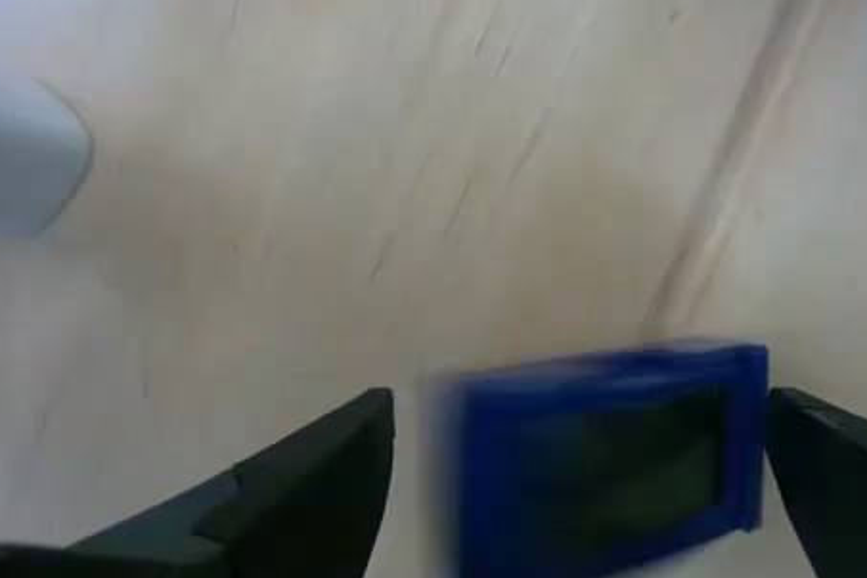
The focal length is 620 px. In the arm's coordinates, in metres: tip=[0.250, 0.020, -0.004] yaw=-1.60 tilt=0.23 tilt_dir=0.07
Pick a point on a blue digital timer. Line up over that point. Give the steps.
Blue digital timer: at (607, 481)
Where the gripper would land: (583, 412)
Gap right in the image ≈ 0.004 m
Gap up in the image ≈ -0.011 m
Image right, in the arm's axes = (cos(yaw), sin(yaw)) = (cos(-1.60), sin(-1.60)) = (-0.029, -1.000)
Image up, in the arm's axes = (-sin(yaw), cos(yaw)) = (1.000, -0.029)
Move = gap right · image right + gap up · image up = 0.004 · (-0.029, -1.000) + (-0.011) · (1.000, -0.029) = (-0.011, -0.004) m
Target = tip + move = (0.250, 0.020) + (-0.011, -0.004) = (0.239, 0.016) m
Distance to move = √((-0.011)² + (-0.004)²) = 0.012 m
Lined up already (within 0.02 m)? 0.012 < 0.02, so yes
